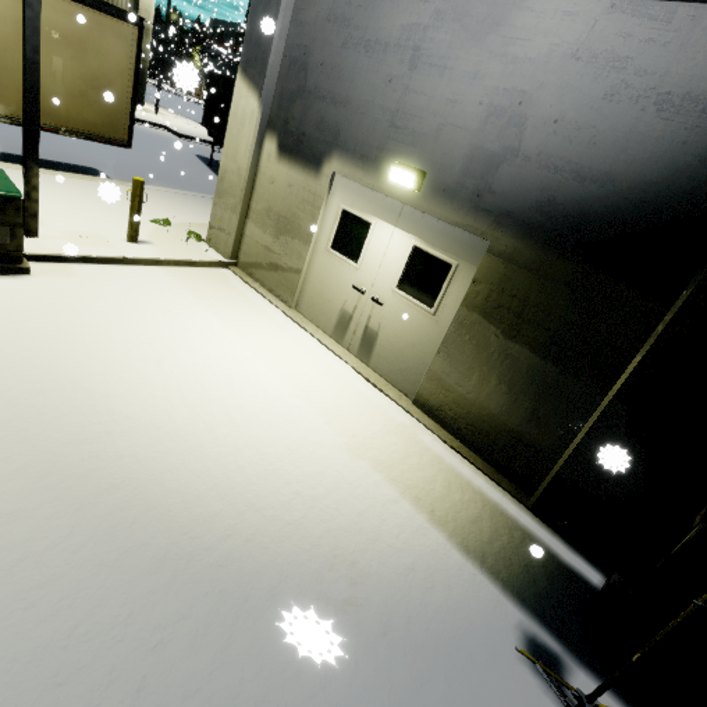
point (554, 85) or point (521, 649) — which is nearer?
point (521, 649)

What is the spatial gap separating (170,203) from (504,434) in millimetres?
10073

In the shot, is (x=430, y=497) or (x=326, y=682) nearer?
(x=326, y=682)

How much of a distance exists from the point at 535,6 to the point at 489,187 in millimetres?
1844

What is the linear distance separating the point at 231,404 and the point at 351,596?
2562 millimetres

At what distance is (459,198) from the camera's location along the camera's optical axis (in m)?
5.85

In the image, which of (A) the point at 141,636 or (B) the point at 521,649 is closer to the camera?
(A) the point at 141,636

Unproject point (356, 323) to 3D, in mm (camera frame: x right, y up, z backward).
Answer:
(33, 487, -7326)

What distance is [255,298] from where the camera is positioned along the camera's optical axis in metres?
8.24

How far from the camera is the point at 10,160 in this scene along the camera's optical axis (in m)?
11.0

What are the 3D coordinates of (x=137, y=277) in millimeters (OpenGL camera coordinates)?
(-3688, 1288, -7313)

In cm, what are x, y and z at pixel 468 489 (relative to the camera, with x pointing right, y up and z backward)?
(135, -162, -540)

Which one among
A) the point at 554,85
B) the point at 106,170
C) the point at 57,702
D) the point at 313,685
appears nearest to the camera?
the point at 57,702

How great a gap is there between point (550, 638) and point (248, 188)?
27.0 ft

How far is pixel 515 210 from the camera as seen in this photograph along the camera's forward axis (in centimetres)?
541

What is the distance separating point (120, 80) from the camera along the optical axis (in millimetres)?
10287

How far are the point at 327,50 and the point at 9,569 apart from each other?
7.73 meters

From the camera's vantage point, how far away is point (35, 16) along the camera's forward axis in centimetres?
567

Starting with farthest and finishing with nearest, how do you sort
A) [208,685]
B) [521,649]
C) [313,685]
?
[521,649] → [313,685] → [208,685]

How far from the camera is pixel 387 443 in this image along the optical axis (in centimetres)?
564

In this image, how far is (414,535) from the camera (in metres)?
4.42

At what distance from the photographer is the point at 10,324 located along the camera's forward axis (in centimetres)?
503

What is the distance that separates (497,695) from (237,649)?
1.95m
